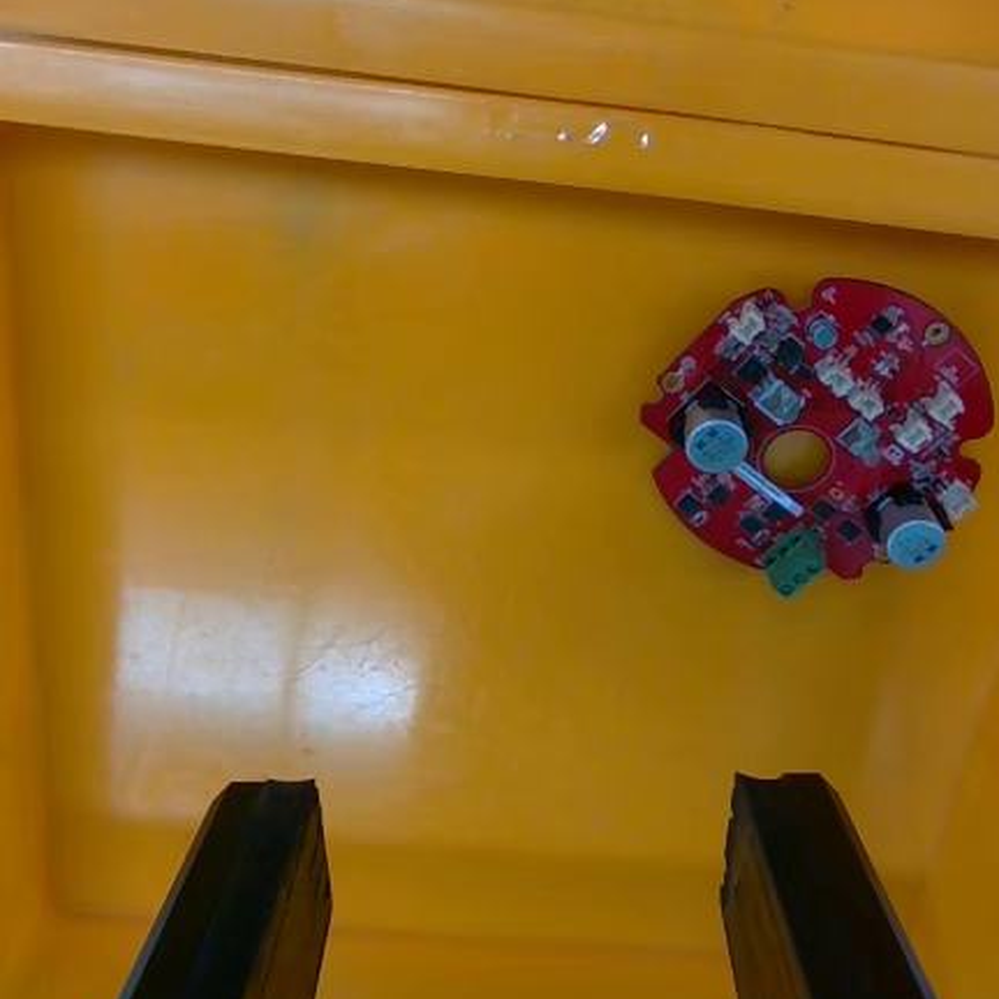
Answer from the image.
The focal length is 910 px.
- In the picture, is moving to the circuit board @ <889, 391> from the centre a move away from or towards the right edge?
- Towards.
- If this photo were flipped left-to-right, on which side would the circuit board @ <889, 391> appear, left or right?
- Left.
